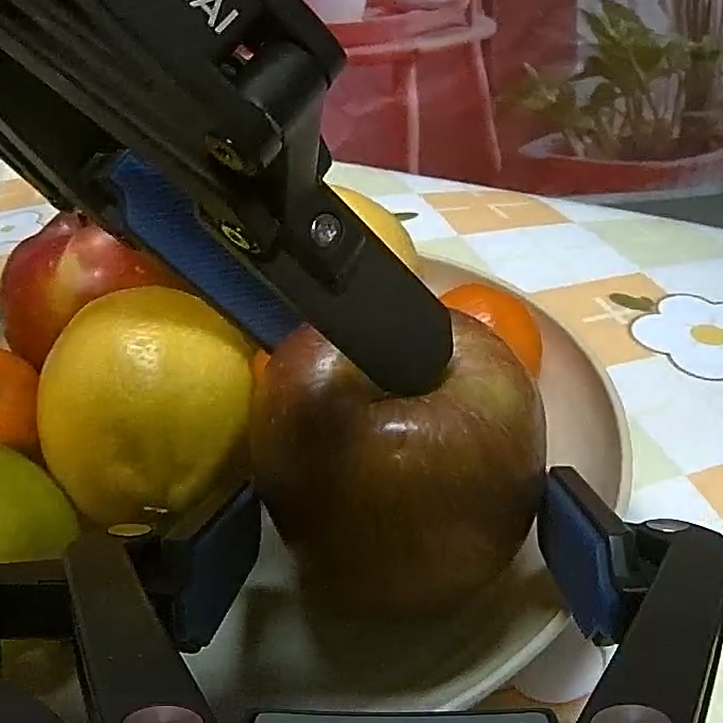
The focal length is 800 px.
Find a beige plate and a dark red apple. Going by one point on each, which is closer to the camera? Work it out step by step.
Beige plate: pixel (596, 415), depth ≈ 19.1 cm
Dark red apple: pixel (399, 469), depth ≈ 11.9 cm
Comparison: 11.9 < 19.1
Closer: dark red apple
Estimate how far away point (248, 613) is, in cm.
16.5
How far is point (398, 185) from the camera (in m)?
0.393
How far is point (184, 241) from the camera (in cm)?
16.5
